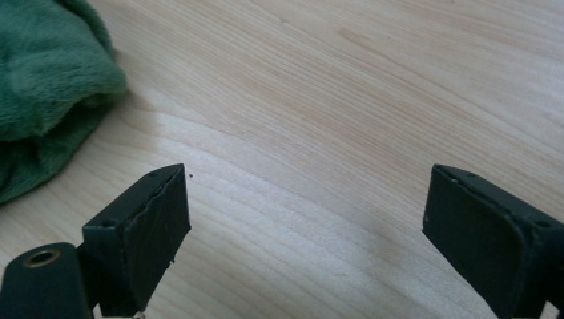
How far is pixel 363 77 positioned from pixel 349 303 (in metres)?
0.11

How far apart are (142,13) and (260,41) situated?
84mm

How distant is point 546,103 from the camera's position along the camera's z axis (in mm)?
147

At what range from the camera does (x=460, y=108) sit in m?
0.15

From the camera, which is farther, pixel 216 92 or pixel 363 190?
pixel 216 92

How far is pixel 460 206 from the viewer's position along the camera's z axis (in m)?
0.08

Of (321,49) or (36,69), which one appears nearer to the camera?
(36,69)

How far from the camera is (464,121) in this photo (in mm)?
146

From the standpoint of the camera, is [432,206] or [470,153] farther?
[470,153]

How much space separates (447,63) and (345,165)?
0.09 meters

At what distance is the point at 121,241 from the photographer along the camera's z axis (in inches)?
2.36

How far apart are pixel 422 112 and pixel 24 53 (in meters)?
0.18

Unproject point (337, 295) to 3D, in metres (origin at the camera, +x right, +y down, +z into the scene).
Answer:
(0.023, 0.056, 0.118)

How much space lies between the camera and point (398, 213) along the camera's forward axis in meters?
0.13

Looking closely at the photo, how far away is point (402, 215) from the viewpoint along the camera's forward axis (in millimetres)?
129

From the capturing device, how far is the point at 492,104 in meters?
0.15

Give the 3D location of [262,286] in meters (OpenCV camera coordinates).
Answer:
(-0.008, 0.053, 0.121)
